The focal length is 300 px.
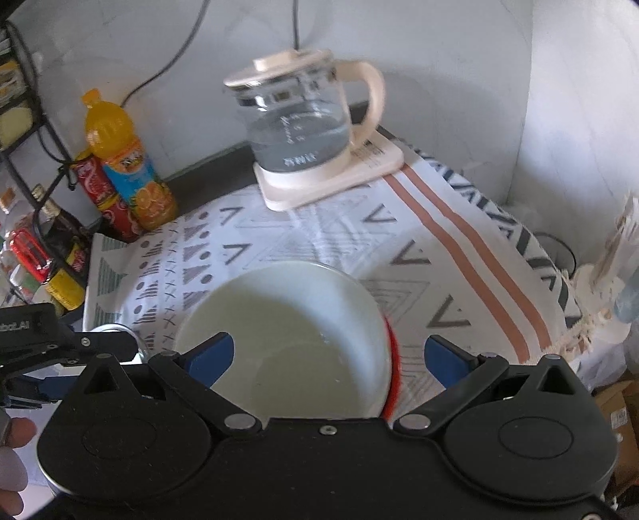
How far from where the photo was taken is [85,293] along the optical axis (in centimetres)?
36.3

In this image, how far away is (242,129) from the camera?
49.9 cm

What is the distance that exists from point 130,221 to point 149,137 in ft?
0.52

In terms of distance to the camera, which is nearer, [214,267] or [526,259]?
[526,259]

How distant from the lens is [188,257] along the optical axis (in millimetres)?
407

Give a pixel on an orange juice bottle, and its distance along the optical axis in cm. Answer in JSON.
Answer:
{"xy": [127, 168], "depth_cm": 37.5}

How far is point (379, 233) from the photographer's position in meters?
0.36

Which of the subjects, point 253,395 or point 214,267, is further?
point 214,267

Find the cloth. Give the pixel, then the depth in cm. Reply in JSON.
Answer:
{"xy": [459, 256], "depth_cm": 31.5}

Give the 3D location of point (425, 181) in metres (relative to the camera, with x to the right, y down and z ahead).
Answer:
(0.142, -0.122, 0.412)

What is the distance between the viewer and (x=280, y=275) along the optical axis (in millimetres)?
224

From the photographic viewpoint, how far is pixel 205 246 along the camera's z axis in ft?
1.35

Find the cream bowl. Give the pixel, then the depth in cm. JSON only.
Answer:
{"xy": [288, 332], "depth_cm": 24.1}

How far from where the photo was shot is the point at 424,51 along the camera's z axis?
1.608 ft

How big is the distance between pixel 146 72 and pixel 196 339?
45.1cm

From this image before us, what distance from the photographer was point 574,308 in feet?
0.81

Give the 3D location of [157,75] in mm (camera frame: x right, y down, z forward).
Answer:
(-275, -303, 349)

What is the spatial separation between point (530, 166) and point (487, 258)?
2.471ft

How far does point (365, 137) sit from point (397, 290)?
250mm

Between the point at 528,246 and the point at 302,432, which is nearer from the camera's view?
the point at 302,432
